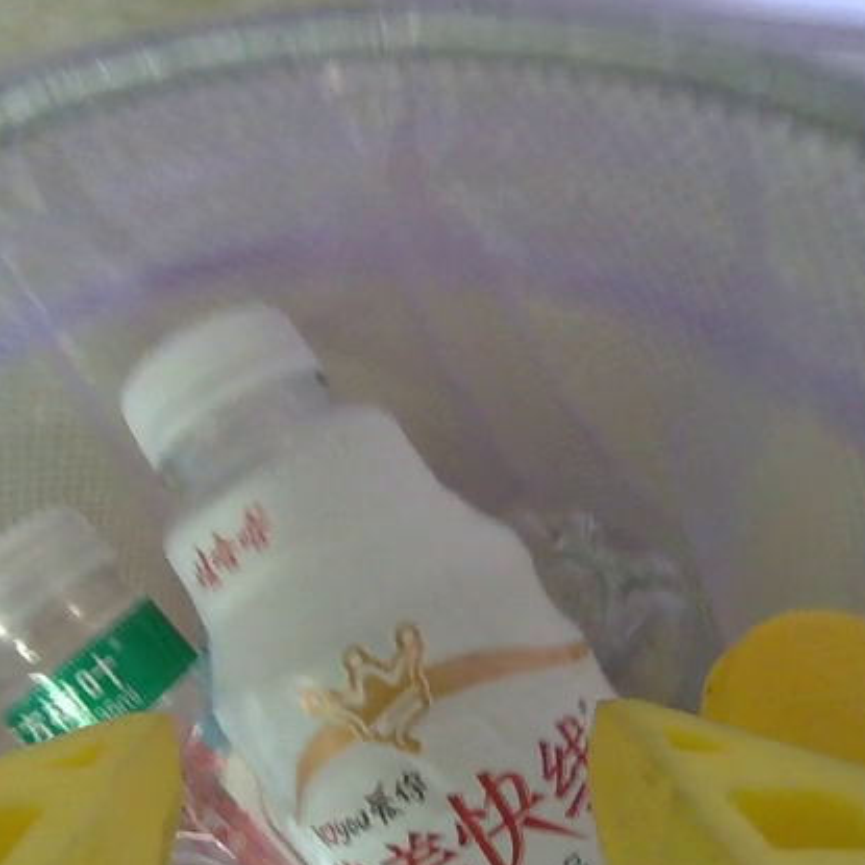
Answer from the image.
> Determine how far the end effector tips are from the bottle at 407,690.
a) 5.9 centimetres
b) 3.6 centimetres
b
